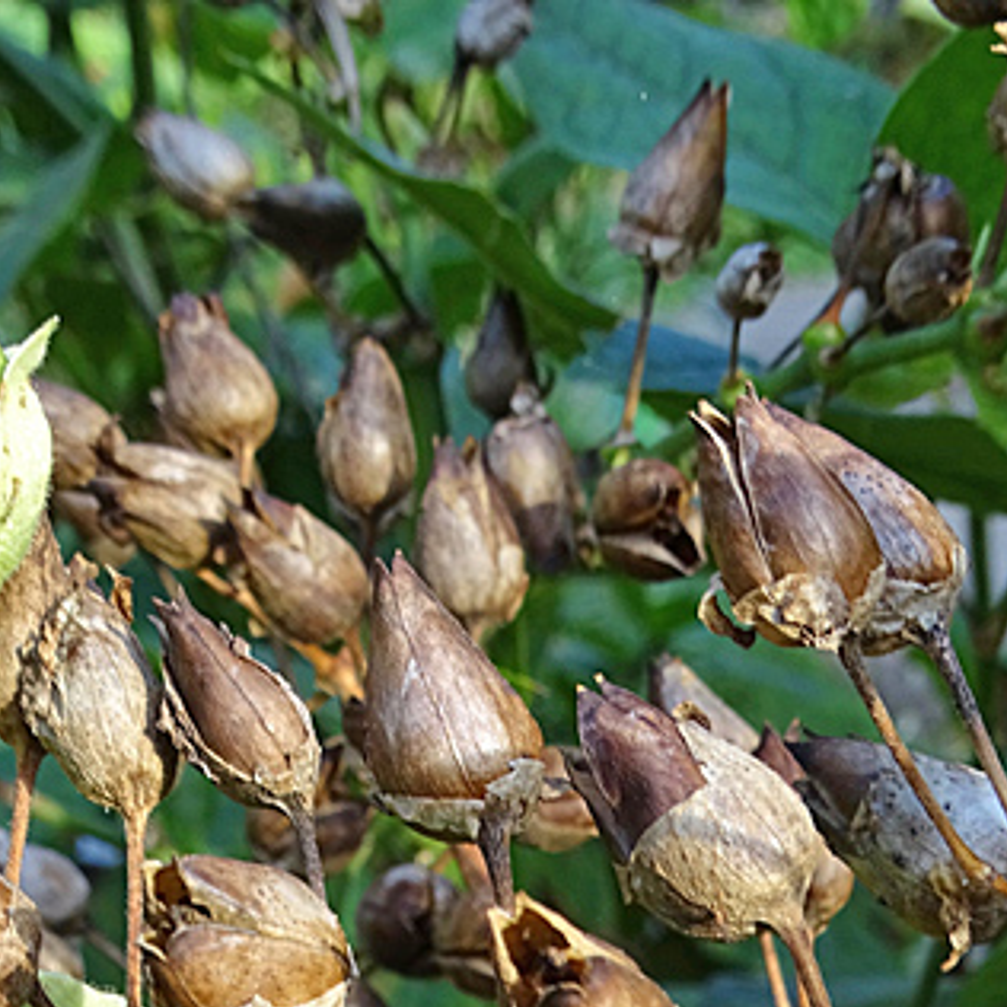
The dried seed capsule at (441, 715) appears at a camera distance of 0.173 m.
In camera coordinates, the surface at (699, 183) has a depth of 0.227 m.
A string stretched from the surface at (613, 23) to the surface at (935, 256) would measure 0.091 m.
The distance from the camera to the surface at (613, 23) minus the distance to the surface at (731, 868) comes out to 0.125 m.
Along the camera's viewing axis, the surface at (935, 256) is 0.214 m out.
